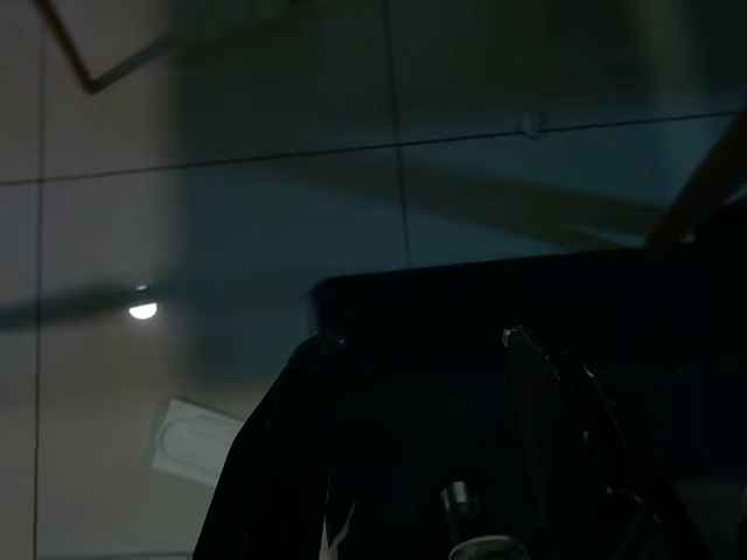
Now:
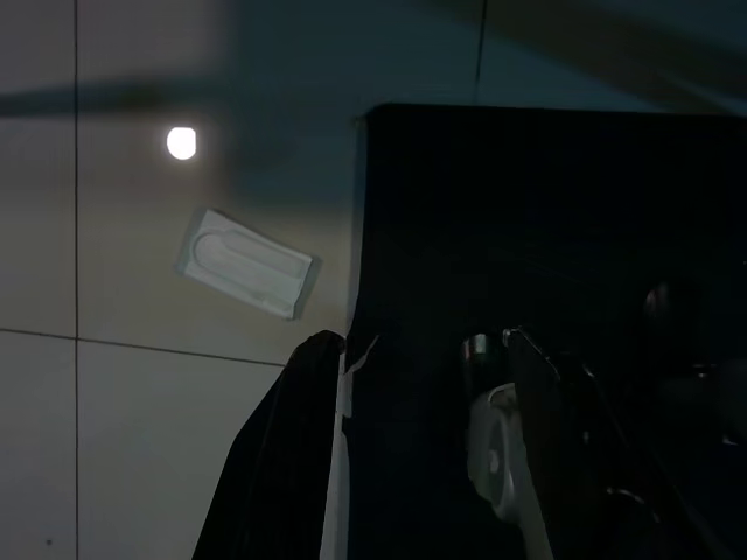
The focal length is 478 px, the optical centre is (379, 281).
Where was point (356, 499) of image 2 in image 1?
out of view
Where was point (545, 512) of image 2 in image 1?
on the gripper
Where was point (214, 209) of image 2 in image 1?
[178, 397]
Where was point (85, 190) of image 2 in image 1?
[46, 397]
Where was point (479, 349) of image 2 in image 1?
[459, 498]
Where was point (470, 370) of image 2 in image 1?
[454, 520]
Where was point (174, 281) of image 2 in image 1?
[141, 477]
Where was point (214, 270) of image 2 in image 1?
[182, 459]
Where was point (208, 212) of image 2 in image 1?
[173, 401]
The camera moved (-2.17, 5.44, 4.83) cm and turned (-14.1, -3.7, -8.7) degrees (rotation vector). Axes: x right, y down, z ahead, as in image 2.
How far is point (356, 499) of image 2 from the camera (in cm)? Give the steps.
In image 1: out of view, so can't triangulate
Estimated depth ≈ 72.3 cm
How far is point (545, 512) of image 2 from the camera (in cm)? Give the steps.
In image 1: it moves with the camera, so can't triangulate
Estimated depth ≈ 8.3 cm
